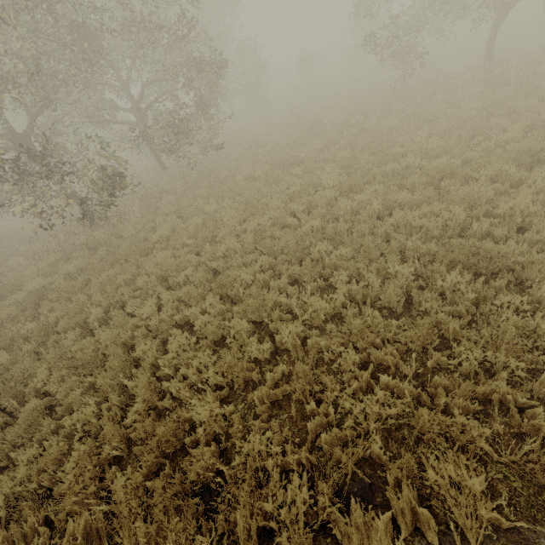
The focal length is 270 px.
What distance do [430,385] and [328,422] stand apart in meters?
1.52

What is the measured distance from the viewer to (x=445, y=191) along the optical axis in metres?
7.03

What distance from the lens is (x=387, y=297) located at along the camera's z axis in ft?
16.2

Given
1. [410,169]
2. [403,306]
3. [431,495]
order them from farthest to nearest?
1. [410,169]
2. [403,306]
3. [431,495]

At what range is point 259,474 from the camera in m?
3.29

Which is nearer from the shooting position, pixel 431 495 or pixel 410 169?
pixel 431 495

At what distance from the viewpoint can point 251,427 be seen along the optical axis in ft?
13.8

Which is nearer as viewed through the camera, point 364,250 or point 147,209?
point 364,250

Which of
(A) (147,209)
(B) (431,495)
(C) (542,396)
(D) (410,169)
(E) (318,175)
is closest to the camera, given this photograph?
(B) (431,495)

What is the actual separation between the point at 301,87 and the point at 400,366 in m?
31.2

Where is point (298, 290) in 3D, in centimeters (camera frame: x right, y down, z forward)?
(54, 38, 570)

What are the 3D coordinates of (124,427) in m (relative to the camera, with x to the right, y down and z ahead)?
(-2.64, 2.76, 4.86)

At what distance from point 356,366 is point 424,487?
156cm

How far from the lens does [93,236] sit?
36.3 ft

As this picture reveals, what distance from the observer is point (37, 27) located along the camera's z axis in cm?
920

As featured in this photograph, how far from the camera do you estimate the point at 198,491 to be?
3764 mm

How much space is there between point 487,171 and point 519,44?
15.7m

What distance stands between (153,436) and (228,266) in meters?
4.22

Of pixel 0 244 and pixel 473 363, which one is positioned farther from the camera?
pixel 0 244

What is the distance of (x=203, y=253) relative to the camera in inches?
341

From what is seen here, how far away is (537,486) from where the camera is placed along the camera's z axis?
286 centimetres

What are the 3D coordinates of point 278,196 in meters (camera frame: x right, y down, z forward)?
(0.23, -2.72, 9.73)
